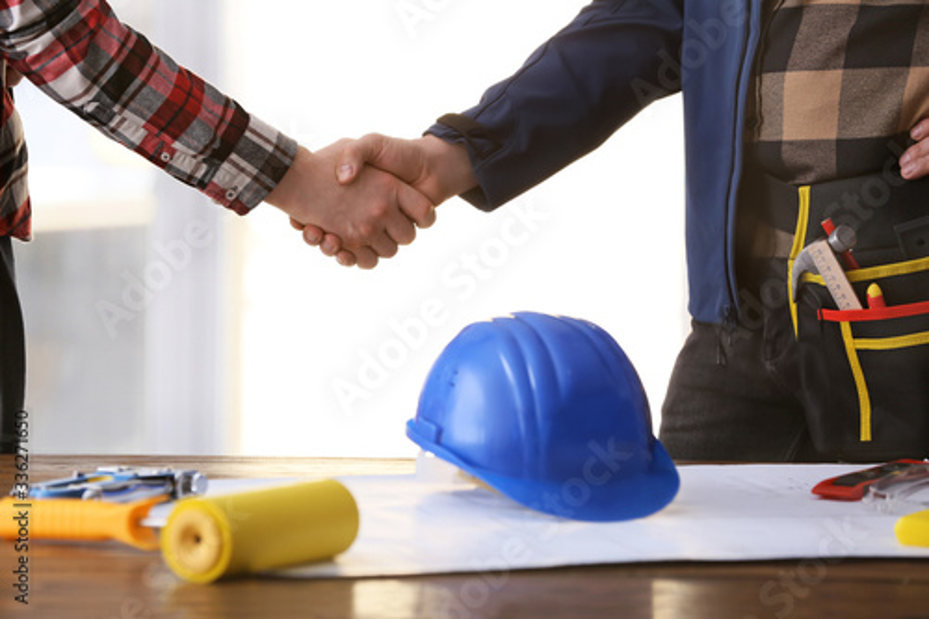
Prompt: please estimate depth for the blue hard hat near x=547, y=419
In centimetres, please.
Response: Approx. 153.3 centimetres.

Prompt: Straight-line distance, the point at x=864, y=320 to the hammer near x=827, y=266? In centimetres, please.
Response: Approx. 8.5 centimetres.

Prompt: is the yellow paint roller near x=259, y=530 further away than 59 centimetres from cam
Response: Yes.

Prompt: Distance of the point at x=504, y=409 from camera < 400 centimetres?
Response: Yes.

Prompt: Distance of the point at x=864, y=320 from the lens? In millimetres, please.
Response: Approx. 1948 millimetres.

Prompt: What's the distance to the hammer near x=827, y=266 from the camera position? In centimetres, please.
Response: Approx. 193.5 centimetres.

